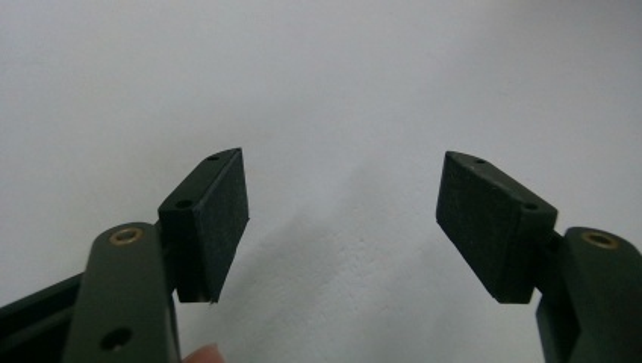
The point at (305, 171) is how far from the camera in m? Round it.
Answer: around 0.15 meters
How far is the point at (532, 100) from where the picture was taken in m? Round it.
Answer: around 0.19 meters
Depth check: which is nearer the camera, the point at (430, 40) or the point at (320, 230)?
Answer: the point at (320, 230)
In three-dimensional space, how far apart are the point at (532, 100) and the point at (258, 247) in m? Round it.
Answer: around 0.17 meters
